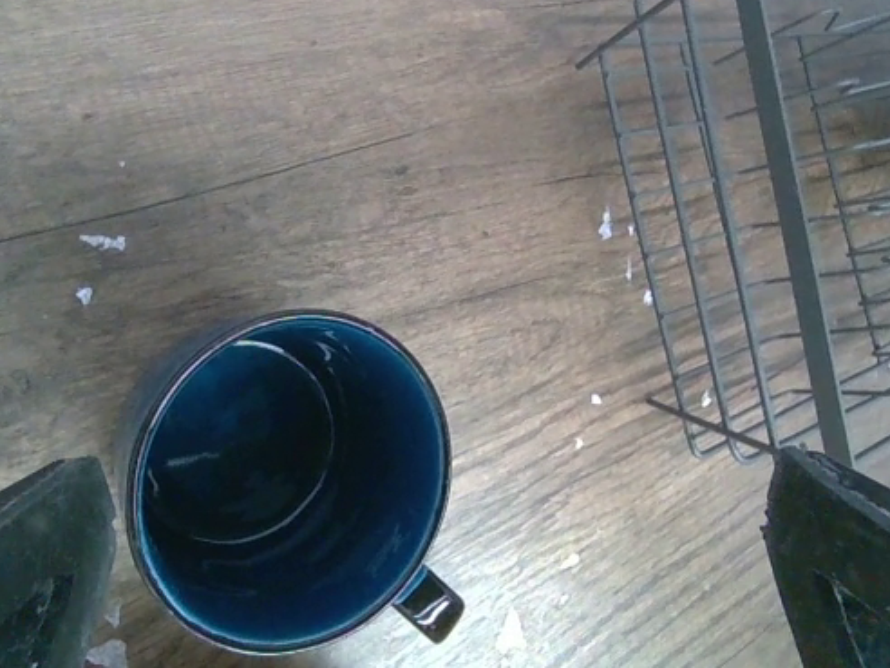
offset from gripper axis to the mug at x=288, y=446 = 5.6 centimetres to the left, 11.1 centimetres down
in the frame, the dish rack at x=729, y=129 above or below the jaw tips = Above
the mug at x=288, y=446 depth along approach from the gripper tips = 13.7 centimetres
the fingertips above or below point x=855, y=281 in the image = Below
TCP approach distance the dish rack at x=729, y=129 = 33.5 centimetres
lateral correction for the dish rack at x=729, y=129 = Right
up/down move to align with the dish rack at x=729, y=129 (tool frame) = 4.5 centimetres down
